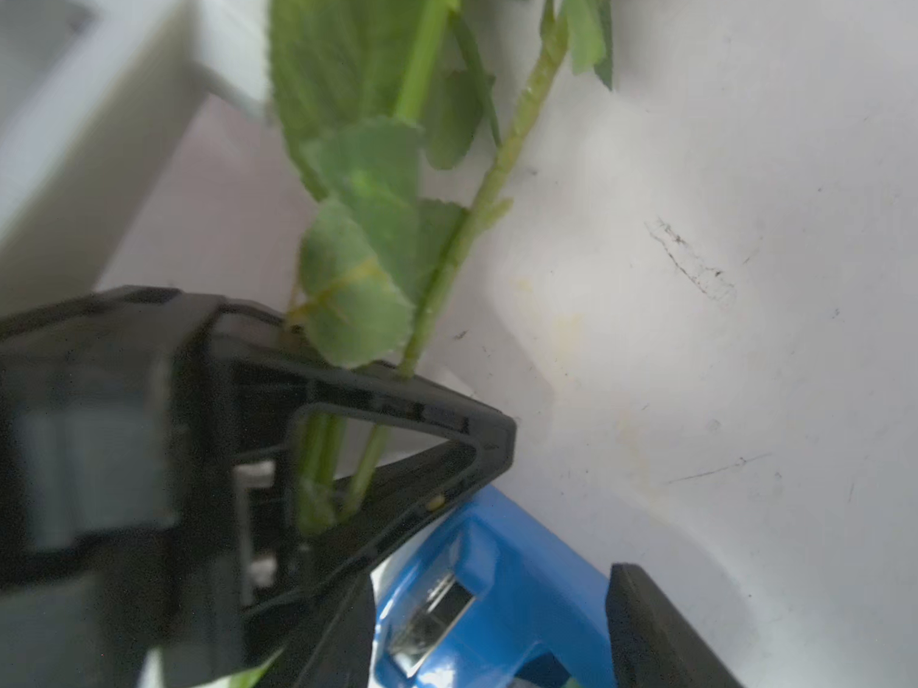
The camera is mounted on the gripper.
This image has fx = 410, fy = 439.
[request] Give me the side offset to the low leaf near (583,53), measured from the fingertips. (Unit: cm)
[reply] 2.9 cm to the right or so.
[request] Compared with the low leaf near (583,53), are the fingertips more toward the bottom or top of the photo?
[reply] The fingertips are nearer the bottom of the photo than the low leaf near (583,53).
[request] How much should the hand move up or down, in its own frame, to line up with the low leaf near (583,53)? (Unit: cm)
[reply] About 10.5 cm up.
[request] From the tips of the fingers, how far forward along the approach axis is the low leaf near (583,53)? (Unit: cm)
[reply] Around 6.1 cm to go.
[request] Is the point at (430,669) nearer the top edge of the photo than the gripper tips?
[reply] No.
